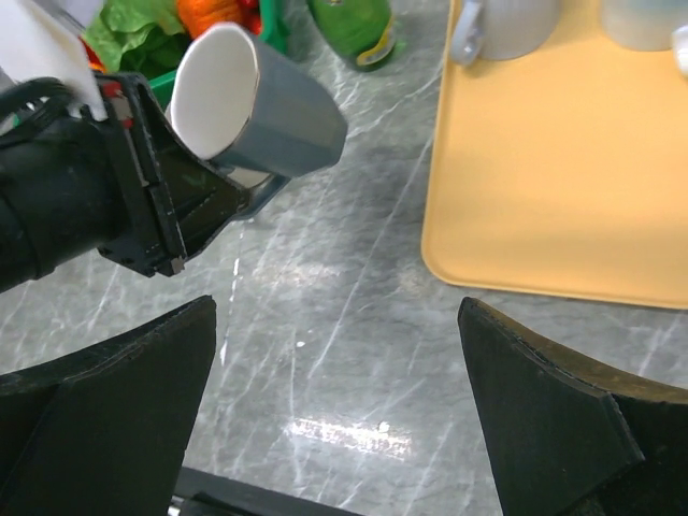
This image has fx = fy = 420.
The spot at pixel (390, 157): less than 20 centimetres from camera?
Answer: no
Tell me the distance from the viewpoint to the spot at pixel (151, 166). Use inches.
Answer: 8.0 inches
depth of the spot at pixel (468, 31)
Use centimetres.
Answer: 34.7 centimetres
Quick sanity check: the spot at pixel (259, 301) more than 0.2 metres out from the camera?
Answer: yes
